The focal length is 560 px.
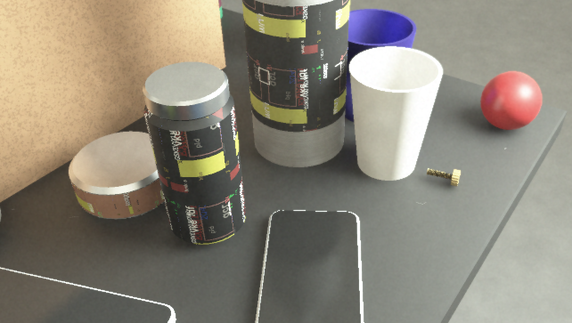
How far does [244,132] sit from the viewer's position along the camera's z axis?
1.857ft

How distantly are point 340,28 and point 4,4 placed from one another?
258 millimetres

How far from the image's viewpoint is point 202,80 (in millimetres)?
383

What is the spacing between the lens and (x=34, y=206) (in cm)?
48.9

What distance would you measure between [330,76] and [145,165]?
6.71 inches

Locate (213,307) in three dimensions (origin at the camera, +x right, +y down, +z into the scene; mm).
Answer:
(-51, 104, 398)

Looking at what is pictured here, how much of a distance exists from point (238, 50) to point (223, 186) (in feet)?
1.09

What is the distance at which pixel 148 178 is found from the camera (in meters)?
0.46

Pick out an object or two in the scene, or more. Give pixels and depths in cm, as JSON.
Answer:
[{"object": "ball", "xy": [510, 100], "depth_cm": 51.8}, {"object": "cup", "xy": [392, 111], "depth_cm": 44.4}, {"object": "jar", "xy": [196, 150], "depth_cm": 38.3}, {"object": "bolt", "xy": [446, 175], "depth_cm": 48.8}]

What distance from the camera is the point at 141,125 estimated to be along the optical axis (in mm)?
582

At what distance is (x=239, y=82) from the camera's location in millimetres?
643

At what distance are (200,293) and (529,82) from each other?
0.36 m

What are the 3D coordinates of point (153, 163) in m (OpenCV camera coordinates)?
(-0.110, 0.002, 0.474)

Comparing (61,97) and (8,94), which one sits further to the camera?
(61,97)

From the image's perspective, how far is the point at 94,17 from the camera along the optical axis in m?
0.51

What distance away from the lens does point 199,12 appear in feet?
1.99
